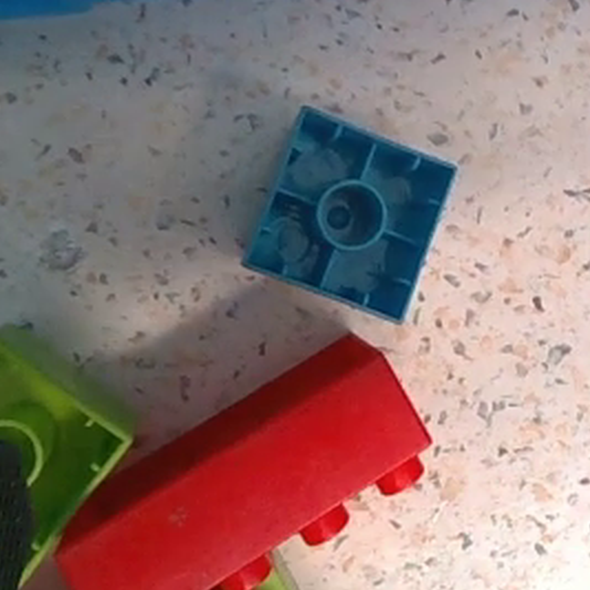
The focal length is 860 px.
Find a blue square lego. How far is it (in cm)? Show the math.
Location: (354, 211)
Endpoints: (322, 293), (381, 138)
Apparent size = sqrt((381 - 322)^2 + (293 - 138)^2) = 166 px
True size ≈ 3.1 cm
Distance = focal length * true size / apparent size = 860 * 3.1 / 166 = 16.1 cm
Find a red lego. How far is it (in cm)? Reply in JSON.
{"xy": [186, 522], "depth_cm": 14.3}
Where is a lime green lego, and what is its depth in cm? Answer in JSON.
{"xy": [14, 390], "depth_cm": 15.1}
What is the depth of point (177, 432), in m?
0.173
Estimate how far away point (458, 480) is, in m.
0.183
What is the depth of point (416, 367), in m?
0.183
